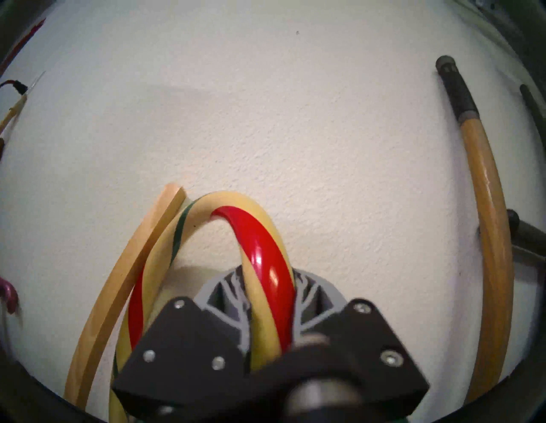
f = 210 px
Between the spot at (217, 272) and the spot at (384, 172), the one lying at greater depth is the spot at (384, 172).
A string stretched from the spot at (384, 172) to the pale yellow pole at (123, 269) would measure 12.2in.
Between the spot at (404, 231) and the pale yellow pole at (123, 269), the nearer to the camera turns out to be the pale yellow pole at (123, 269).
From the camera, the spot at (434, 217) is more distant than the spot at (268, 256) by 5.1in.
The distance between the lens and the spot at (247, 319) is 3.0in.
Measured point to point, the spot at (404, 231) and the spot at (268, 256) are 7.9in apart.
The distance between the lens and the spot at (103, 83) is 12.7in.
